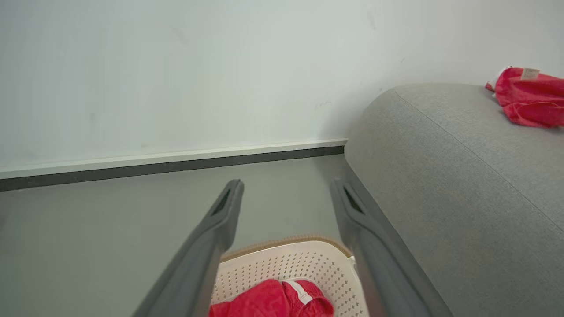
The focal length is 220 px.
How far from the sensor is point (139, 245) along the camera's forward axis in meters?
0.483

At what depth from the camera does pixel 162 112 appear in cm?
51.5

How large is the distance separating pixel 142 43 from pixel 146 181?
14.20 inches

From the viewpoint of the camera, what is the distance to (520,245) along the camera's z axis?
0.935 feet

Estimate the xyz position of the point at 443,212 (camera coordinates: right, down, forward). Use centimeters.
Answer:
(29.0, 8.0, 37.8)

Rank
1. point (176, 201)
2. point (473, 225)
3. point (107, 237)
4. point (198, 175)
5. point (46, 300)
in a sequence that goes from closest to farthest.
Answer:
1. point (473, 225)
2. point (46, 300)
3. point (107, 237)
4. point (176, 201)
5. point (198, 175)

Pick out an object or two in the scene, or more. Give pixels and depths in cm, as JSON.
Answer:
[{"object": "basket", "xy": [304, 264], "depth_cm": 44.5}]

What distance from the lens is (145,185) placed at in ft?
1.960

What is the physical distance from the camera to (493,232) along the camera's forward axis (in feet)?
1.025

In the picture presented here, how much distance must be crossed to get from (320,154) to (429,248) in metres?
0.460

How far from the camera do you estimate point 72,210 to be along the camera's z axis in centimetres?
51.1

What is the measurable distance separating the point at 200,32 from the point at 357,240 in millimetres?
499

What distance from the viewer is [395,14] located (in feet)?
1.693

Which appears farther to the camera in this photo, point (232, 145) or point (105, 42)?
point (232, 145)

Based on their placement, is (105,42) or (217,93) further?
(217,93)

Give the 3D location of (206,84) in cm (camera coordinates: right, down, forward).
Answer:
(-17.8, -19.7, 50.3)

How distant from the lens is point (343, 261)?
1.276 feet

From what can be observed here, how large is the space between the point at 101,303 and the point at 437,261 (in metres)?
0.647
